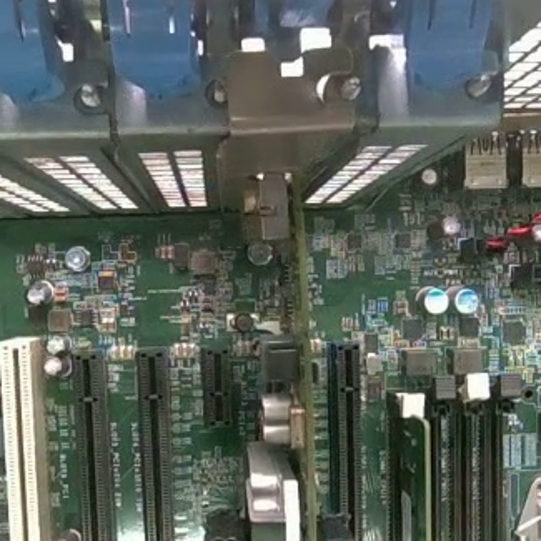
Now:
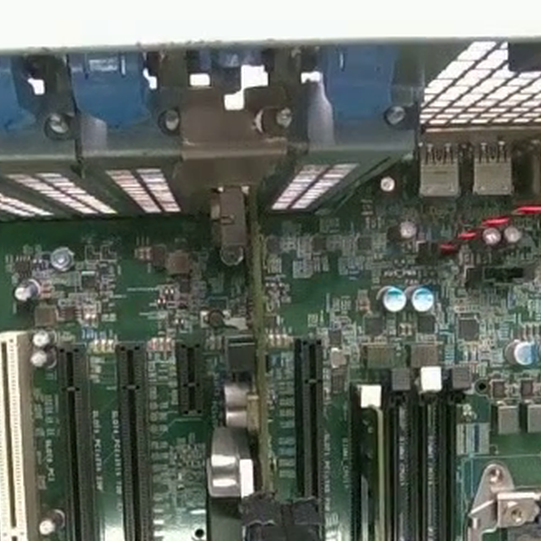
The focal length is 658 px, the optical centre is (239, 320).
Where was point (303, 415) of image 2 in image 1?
[339, 426]
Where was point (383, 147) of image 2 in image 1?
[465, 122]
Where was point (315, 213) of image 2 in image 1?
[348, 209]
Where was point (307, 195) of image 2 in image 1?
[350, 186]
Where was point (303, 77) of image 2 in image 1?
[372, 42]
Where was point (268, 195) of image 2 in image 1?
[309, 185]
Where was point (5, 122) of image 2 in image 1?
[30, 92]
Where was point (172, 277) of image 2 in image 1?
[196, 277]
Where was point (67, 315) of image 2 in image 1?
[83, 319]
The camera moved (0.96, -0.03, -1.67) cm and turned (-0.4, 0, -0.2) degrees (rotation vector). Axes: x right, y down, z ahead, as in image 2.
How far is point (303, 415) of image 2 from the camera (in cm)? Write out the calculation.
Match in image 1: (339, 426)
Lens distortion: small
With the camera's turn undone = (339, 426) rotated by (0.4, 0, 0.2) degrees = (339, 422)
Parallax in x = 339 - 303 = 36 px
Pixels from centre = 339 - 239 = 100 px
Depth = (focal length * move right - pixels from centre * move ahead) / parallax = (658 * 0.96 - 100 * (-1.67)) / 36 = (631.68 - (-167)) / 36 = 798.68 / 36 = 22.2 cm
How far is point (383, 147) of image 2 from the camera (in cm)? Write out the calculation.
Match in image 1: (465, 122)
Lens distortion: small
With the camera's turn undone = (465, 122) rotated by (0.4, 0, 0.2) degrees = (466, 118)
Parallax in x = 466 - 383 = 83 px
Pixels from centre = 466 - 239 = 227 px
Depth = (focal length * move right - pixels from centre * move ahead) / parallax = (658 * 0.96 - 227 * (-1.67)) / 83 = (631.68 - (-379.09)) / 83 = 1010.77 / 83 = 12.2 cm
